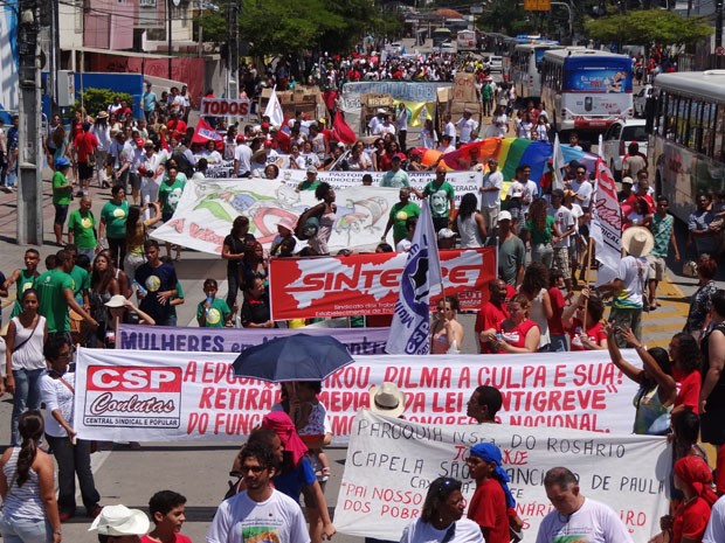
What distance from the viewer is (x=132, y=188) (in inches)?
1078

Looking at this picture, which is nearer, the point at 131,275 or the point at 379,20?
the point at 131,275

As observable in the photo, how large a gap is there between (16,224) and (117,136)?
17.0ft

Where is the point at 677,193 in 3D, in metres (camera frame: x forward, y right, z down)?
(25.34, 5.46, -1.36)

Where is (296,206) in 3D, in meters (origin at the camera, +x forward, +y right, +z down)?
(21.47, -0.97, -0.96)

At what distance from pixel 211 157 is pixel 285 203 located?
187 inches

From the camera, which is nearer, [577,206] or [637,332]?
[637,332]

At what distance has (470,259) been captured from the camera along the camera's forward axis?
588 inches

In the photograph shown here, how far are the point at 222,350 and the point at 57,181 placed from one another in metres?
11.3

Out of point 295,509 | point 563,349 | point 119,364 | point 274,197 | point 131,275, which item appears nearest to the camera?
point 295,509

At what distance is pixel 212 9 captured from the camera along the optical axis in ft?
222

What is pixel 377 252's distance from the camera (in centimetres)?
1488

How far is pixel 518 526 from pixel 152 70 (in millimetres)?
49793

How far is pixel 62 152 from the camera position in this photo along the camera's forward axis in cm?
2989

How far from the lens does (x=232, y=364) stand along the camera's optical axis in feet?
33.5

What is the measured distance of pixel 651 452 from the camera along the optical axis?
356 inches

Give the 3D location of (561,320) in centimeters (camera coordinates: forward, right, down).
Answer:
(1294, 176, 43)

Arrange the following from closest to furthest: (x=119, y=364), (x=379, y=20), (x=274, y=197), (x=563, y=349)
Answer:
(x=119, y=364) → (x=563, y=349) → (x=274, y=197) → (x=379, y=20)

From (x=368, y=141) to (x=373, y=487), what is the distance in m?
22.5

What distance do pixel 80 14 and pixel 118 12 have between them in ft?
19.5

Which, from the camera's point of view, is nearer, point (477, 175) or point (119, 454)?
point (119, 454)

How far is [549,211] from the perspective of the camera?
20.2m

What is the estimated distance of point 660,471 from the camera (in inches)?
354
